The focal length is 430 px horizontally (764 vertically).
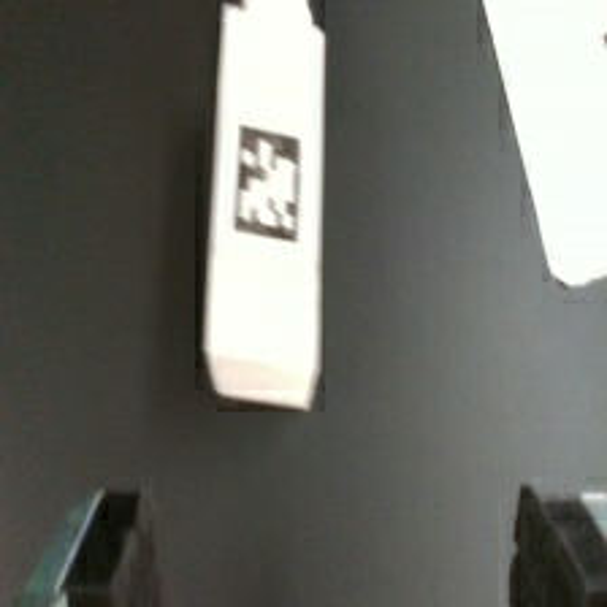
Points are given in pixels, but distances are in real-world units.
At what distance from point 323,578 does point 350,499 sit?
0.055 ft

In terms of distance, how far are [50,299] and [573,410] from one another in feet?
0.62

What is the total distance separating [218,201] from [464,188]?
101 millimetres

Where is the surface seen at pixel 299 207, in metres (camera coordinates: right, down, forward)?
(-0.003, -0.016, 0.130)

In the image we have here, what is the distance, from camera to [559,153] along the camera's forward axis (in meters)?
0.18

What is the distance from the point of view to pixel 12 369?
142mm

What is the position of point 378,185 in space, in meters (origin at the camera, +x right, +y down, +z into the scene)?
(0.028, -0.025, 0.169)

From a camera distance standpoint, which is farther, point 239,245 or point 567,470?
point 567,470

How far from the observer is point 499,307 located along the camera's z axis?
0.537ft

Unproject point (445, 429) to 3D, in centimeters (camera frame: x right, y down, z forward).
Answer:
(4.9, 2.6, 15.3)

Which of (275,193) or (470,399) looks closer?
(275,193)

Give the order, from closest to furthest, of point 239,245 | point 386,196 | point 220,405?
point 239,245
point 220,405
point 386,196

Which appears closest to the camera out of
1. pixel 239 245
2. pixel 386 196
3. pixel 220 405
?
pixel 239 245

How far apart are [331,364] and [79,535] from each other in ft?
0.30

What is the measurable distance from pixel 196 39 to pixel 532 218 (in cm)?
14.1

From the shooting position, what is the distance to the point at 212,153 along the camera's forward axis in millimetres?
164

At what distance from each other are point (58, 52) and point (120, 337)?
2.81 inches

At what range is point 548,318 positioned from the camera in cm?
16.5

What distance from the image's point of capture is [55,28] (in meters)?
0.17

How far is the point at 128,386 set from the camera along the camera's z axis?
0.14 metres

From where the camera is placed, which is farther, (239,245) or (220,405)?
(220,405)

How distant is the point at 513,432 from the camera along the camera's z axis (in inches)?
6.10

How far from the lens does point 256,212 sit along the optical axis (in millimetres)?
127
